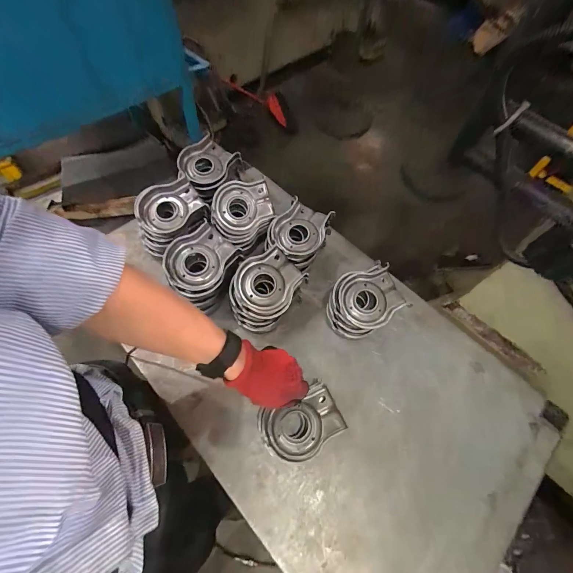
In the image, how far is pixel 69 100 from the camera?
38.80 inches

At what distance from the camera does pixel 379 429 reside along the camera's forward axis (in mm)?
504

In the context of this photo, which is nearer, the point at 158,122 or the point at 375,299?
the point at 375,299

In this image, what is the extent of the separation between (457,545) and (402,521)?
77 millimetres

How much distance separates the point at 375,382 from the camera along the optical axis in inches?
21.17

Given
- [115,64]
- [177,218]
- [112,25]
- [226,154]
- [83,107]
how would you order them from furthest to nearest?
[83,107]
[115,64]
[112,25]
[226,154]
[177,218]

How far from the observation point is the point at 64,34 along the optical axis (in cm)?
78.3

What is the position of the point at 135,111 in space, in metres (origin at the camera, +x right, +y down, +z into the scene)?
(-0.931, -1.081, 1.808)

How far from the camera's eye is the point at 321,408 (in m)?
0.481

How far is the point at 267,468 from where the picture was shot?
0.458 metres

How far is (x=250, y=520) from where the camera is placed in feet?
1.413

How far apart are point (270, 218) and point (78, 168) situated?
1246 mm

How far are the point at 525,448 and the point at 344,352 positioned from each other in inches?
12.73

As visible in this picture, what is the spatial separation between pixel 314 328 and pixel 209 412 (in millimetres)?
239

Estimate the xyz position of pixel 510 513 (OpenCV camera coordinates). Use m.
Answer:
(0.336, 0.339, 0.439)

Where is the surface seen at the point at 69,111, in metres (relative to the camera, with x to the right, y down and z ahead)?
(-0.766, -0.616, 1.034)

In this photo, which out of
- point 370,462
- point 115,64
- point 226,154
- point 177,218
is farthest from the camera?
point 115,64

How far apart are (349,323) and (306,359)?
0.104 meters

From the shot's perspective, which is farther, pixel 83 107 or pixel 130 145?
pixel 130 145

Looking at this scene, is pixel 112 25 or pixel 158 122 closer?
pixel 112 25

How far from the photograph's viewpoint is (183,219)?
1.945 feet

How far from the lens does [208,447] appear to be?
18.38 inches

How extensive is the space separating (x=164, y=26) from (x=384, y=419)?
1066 millimetres
